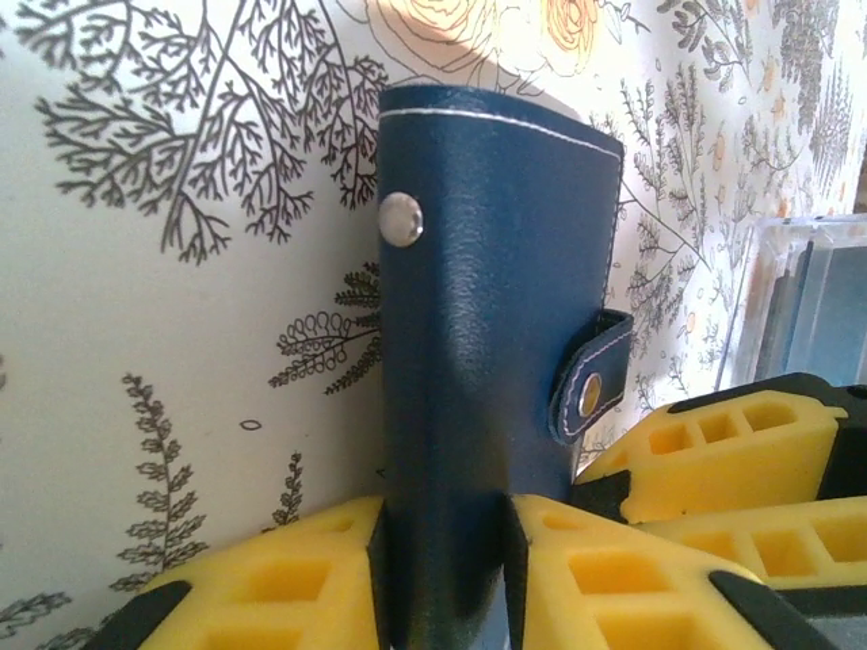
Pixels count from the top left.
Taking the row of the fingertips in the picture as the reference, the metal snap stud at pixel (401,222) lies above it.
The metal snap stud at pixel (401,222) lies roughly 5.5 centimeters from the fingertips.
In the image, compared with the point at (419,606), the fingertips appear higher.
